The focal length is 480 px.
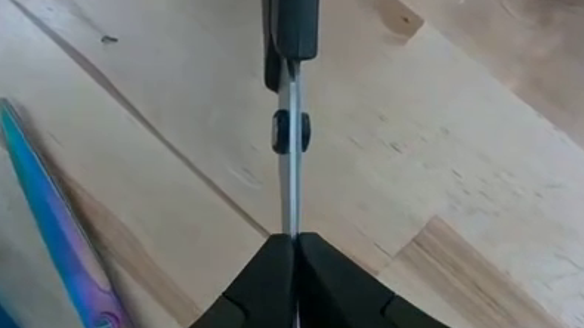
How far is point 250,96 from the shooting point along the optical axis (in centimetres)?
16.4

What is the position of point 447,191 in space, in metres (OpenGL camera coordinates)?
(0.049, -0.009, -0.156)

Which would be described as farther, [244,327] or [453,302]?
[453,302]

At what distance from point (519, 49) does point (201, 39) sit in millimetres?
103

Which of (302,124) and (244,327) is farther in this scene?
(302,124)

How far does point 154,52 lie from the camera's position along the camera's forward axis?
0.17 m

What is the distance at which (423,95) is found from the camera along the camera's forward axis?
15.8cm

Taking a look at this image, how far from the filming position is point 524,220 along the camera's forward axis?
0.502 feet

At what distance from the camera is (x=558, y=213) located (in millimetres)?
152

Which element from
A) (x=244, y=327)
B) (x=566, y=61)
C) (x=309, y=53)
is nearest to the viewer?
(x=244, y=327)

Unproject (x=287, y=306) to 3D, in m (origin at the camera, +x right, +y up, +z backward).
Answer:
(-0.001, -0.021, -0.071)

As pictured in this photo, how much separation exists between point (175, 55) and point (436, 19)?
8.8 cm

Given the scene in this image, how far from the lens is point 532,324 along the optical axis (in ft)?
0.50

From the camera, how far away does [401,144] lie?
15.8 centimetres

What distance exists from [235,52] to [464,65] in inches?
2.93

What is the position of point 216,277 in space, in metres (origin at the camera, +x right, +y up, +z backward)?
(-0.026, -0.039, -0.164)

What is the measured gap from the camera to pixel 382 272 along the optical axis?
0.16 metres

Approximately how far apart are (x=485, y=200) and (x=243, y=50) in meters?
0.09

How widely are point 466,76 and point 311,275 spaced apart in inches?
3.88

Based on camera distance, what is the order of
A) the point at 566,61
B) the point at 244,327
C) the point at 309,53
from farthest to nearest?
the point at 566,61
the point at 309,53
the point at 244,327

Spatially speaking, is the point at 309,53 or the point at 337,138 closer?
the point at 309,53

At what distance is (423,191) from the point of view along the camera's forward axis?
15.7 cm
